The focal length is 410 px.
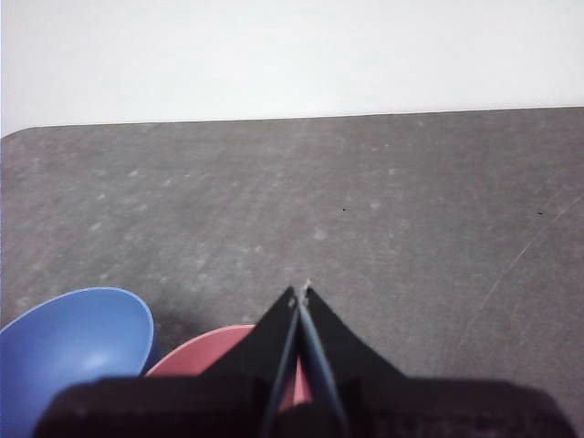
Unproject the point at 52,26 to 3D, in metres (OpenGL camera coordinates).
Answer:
(-0.471, 0.364, -0.785)

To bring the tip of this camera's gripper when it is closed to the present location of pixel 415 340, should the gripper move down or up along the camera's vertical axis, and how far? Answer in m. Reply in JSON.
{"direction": "down", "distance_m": 0.084}

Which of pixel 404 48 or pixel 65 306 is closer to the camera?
pixel 65 306

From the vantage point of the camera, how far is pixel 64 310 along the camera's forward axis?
0.371m

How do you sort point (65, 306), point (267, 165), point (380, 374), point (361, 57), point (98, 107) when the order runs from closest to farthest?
point (380, 374) → point (65, 306) → point (267, 165) → point (361, 57) → point (98, 107)

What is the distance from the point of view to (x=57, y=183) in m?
0.700

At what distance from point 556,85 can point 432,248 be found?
417 mm

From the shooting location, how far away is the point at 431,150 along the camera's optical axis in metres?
0.624

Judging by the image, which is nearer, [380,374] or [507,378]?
[380,374]

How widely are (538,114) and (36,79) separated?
0.965 meters

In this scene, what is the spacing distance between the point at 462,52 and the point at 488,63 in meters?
0.046

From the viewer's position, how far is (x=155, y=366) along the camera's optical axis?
293 mm

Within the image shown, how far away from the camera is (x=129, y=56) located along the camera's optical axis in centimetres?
78.8

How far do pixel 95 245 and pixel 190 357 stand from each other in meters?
0.309

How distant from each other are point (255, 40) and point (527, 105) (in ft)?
1.561

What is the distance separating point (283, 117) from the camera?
0.797m

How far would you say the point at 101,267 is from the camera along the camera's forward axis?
506 millimetres

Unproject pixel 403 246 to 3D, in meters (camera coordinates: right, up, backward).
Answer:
(0.118, -0.033, -0.463)

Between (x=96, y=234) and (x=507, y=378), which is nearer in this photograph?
(x=507, y=378)

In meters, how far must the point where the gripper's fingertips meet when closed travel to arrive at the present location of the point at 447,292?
0.310

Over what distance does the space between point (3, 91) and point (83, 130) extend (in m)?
0.203

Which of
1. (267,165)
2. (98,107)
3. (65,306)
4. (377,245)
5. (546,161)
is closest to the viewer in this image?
(65,306)

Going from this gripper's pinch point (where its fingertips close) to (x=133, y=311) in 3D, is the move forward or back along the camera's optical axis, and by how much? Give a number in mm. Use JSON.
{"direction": "forward", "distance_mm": 227}

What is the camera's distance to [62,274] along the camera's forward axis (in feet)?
1.661

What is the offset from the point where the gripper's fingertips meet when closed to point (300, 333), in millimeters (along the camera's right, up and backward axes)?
(0, -6, 20)

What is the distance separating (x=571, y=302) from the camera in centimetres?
37.5

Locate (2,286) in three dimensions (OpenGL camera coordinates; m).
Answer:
(-0.362, -0.083, -0.502)
